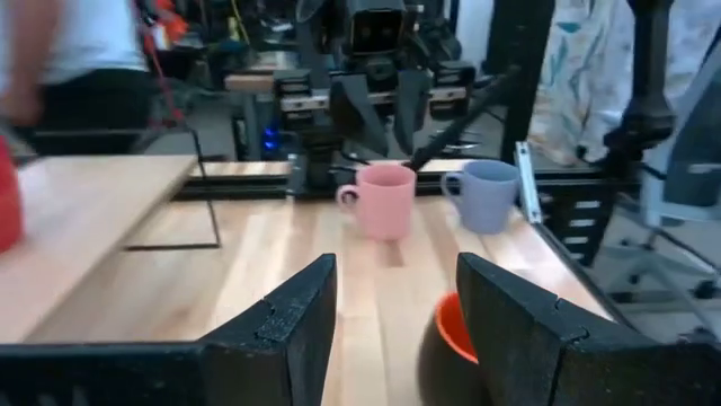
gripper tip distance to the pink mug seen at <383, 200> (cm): 41.5
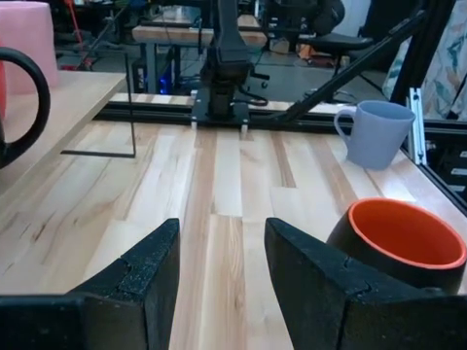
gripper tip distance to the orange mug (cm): 26.5
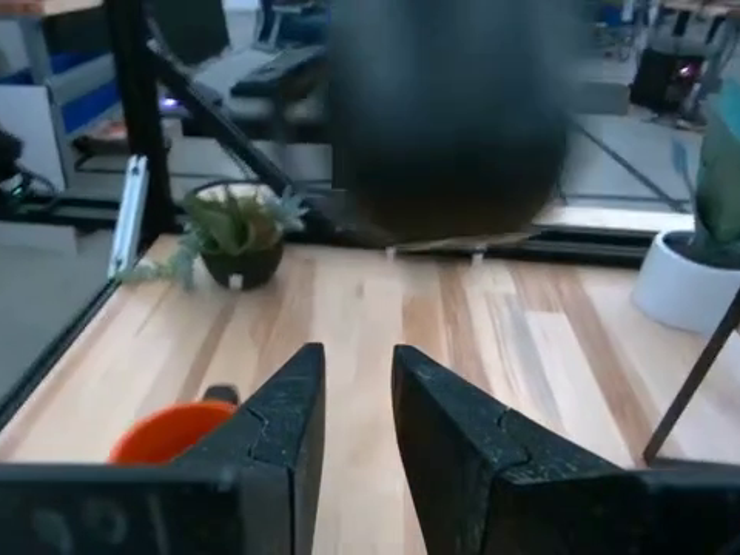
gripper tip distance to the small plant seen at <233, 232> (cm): 41.4
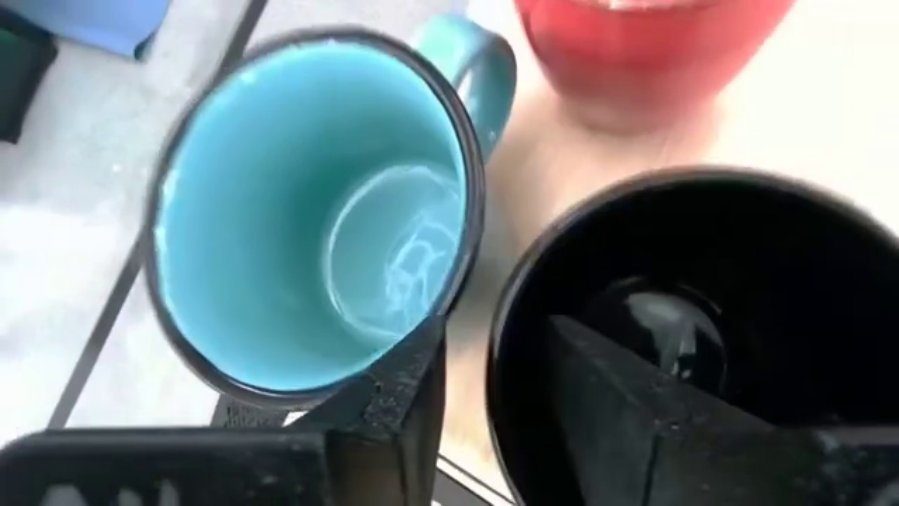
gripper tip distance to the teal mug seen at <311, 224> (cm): 9.1
